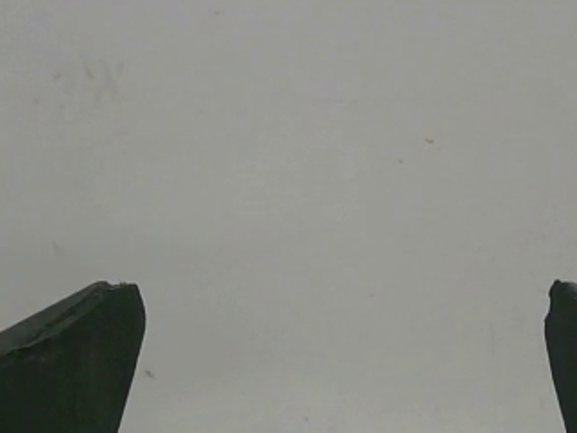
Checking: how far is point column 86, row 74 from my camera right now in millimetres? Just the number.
467
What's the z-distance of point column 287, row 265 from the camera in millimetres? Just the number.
426
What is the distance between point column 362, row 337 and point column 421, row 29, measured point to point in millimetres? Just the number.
243
